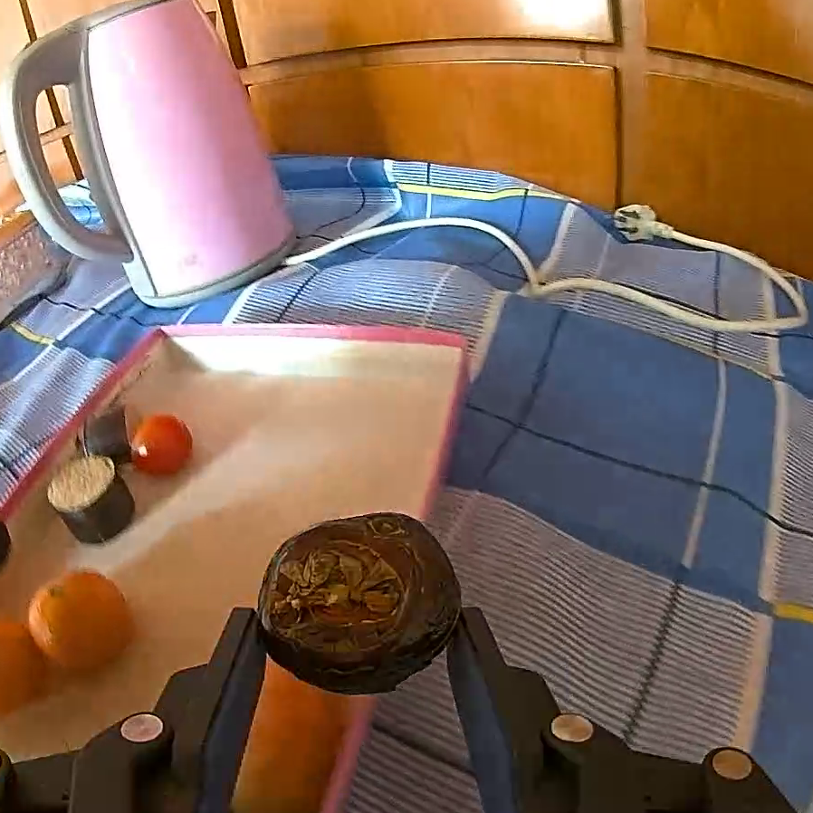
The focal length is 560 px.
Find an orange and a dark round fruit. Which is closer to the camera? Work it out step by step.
Orange: at (82, 623), depth ~ 17.7 cm
Dark round fruit: at (358, 602), depth ~ 10.8 cm
Compare the depths: 10.8 < 17.7
Answer: dark round fruit
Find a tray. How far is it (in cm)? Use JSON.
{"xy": [309, 423], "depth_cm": 27.3}
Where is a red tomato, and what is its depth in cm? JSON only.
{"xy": [163, 439], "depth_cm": 25.2}
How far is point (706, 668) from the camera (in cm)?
16.2
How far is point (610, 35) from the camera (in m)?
0.29
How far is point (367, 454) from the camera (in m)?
0.25
